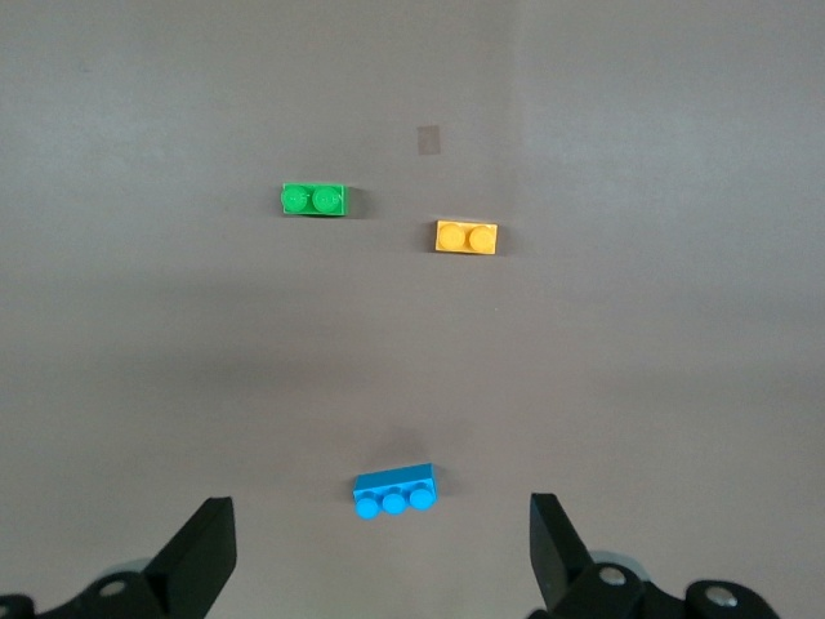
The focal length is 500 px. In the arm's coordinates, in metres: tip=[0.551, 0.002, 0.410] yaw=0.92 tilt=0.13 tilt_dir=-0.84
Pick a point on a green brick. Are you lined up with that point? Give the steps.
Green brick: at (302, 199)
Spot straight below the gripper: (416, 290)
Error right in the image ≈ -0.112 m
Error up in the image ≈ 0.104 m
Image right, in the arm's axes = (cos(yaw), sin(yaw)) = (cos(0.92), sin(0.92)) = (0.606, 0.796)
Image up, in the arm's axes = (-sin(yaw), cos(yaw)) = (-0.796, 0.606)
Move = error right * image right + error up * image up = -0.112 * (0.606, 0.796) + 0.104 * (-0.796, 0.606) = (-0.151, -0.026) m
New position = tip + move = (0.551, 0.002) + (-0.151, -0.026) = (0.400, -0.024) m
Length of the move = sqrt((-0.151)^2 + (-0.026)^2) = 0.153 m
Lined up (within 0.02 m)? 0.153 >= 0.02, so no
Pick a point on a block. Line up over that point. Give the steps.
Block: at (388, 490)
Spot straight below the gripper: (416, 290)
Error right in the image ≈ -0.036 m
Error up in the image ≈ -0.230 m
Image right, in the arm's axes = (cos(yaw), sin(yaw)) = (cos(0.92), sin(0.92)) = (0.606, 0.796)
Image up, in the arm's axes = (-sin(yaw), cos(yaw)) = (-0.796, 0.606)
Move = error right * image right + error up * image up = -0.036 * (0.606, 0.796) + (-0.230) * (-0.796, 0.606) = (0.161, -0.168) m
New position = tip + move = (0.551, 0.002) + (0.161, -0.168) = (0.712, -0.166) m
Length of the move = sqrt(0.161^2 + (-0.168)^2) = 0.233 m
Lined up before the move (within 0.02 m)? 0.233 >= 0.02, so no
